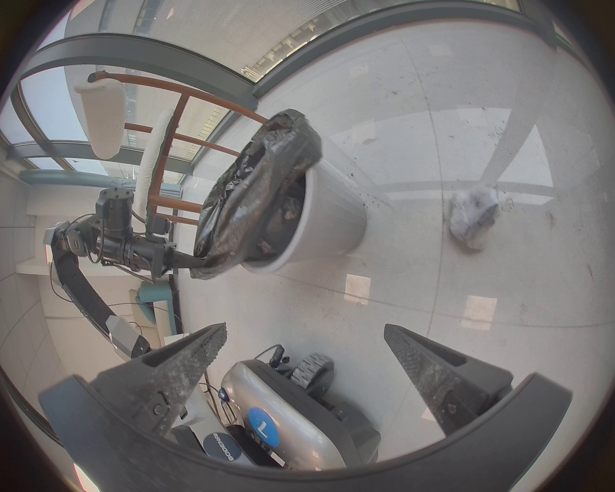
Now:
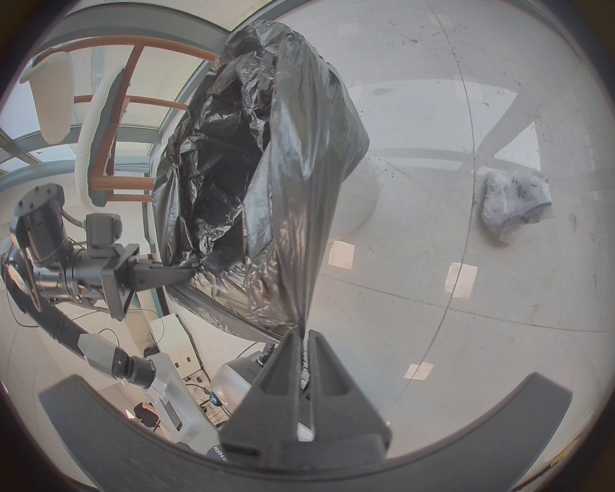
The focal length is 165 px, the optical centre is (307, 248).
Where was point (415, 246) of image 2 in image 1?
[399, 259]
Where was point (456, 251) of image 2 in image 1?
[433, 262]
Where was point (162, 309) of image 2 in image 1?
[177, 328]
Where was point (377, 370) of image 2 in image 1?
[376, 379]
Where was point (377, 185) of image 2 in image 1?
[366, 214]
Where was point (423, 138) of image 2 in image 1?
[400, 174]
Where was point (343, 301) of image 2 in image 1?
[344, 311]
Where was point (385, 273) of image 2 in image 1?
[376, 284]
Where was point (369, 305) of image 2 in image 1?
[365, 313]
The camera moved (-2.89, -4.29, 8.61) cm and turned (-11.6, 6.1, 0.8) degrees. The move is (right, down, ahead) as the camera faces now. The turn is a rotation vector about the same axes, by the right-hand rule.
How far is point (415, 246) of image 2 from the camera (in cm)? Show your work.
In image 1: (399, 259)
Lens distortion: too large to triangulate
Estimated depth: about 26.1 cm
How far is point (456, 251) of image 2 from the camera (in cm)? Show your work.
In image 1: (433, 262)
Lens distortion: too large to triangulate
Estimated depth: about 22.2 cm
